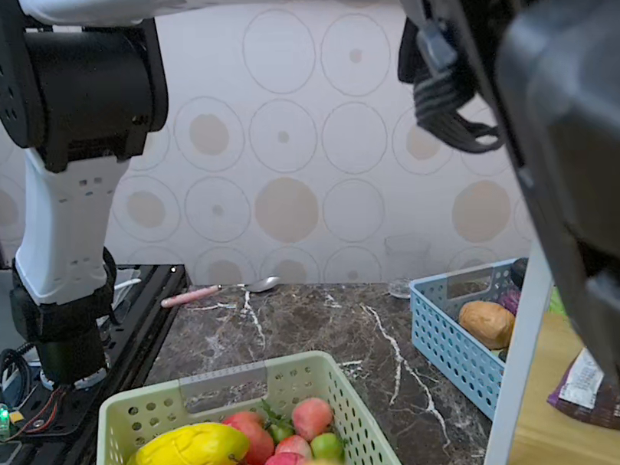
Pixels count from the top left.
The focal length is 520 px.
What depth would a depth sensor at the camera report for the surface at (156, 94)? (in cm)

39.9 centimeters.

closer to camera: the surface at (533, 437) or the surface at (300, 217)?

The surface at (533, 437).

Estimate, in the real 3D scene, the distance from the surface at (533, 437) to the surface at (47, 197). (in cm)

37.9 centimeters.

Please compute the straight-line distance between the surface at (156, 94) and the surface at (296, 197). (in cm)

48.6 centimeters.

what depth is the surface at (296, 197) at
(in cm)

87.5 centimeters.

